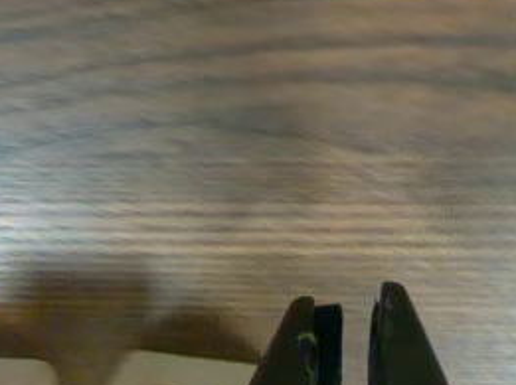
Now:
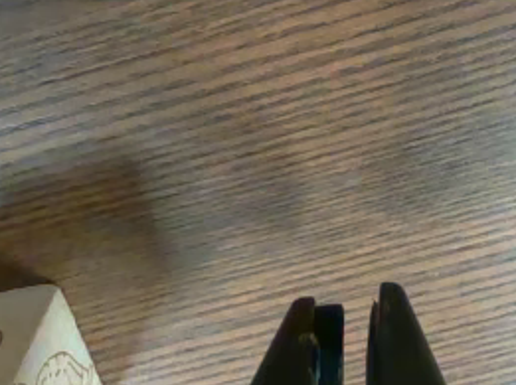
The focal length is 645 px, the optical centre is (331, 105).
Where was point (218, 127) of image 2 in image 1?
[406, 274]
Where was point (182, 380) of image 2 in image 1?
out of view
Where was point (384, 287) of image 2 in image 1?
on the gripper
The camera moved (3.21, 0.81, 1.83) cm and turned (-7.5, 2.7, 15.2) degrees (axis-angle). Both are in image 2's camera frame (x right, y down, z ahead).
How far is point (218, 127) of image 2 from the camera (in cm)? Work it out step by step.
In image 1: (406, 274)
Lens distortion: small
Without the rotation = (406, 274) rotated by (7.5, -2.7, -15.2) degrees = (404, 166)
Shift in x = 404 - 218 = 186 px
Pixels from centre = 404 - 331 = 73 px
Depth = (focal length · move right - pixels from centre · move ahead) / shift = (645 · 3.21 - 73 · 1.83) / 186 = (2070.45 - 133.59) / 186 = 1936.86 / 186 = 10.4 cm
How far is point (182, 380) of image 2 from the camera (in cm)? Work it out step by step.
In image 1: out of view, so can't triangulate
Estimated depth ≈ 12.2 cm
